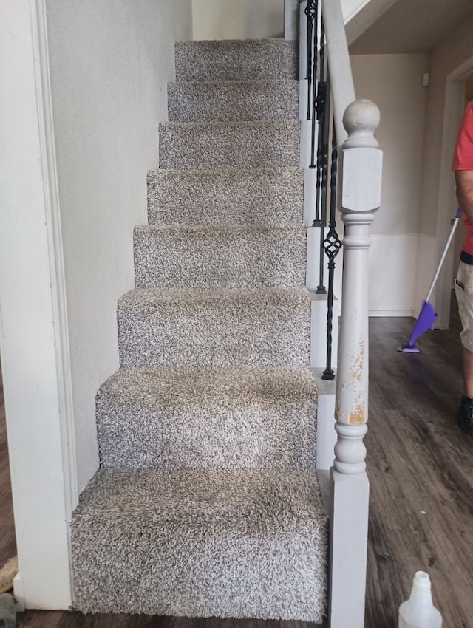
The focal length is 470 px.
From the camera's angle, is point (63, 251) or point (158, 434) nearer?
point (63, 251)

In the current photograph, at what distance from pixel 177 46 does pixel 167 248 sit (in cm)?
150

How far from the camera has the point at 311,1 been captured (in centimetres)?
196

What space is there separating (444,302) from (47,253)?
366 cm

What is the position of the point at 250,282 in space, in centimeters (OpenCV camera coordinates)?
(5, -11, 163)

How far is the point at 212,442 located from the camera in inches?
47.3

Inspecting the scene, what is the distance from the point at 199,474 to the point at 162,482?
95 mm

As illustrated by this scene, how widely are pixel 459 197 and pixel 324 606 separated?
5.25ft

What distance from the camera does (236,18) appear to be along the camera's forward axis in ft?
11.0

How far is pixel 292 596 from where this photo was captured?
1012mm

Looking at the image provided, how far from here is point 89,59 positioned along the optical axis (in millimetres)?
1175

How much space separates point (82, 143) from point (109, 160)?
213 millimetres

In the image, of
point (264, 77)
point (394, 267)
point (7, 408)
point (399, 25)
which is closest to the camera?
point (7, 408)

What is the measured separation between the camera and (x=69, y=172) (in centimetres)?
104

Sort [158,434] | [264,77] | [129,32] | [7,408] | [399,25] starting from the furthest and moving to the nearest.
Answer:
[399,25]
[264,77]
[129,32]
[158,434]
[7,408]

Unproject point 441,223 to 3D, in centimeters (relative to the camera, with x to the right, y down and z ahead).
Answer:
(171, -75, 389)

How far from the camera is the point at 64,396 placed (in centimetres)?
98

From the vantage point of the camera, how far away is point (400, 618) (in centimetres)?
90

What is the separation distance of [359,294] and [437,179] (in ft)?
11.6

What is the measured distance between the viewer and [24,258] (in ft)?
3.05

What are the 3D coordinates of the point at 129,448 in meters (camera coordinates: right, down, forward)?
(-0.28, 0.35, 1.21)

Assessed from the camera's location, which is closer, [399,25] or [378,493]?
[378,493]
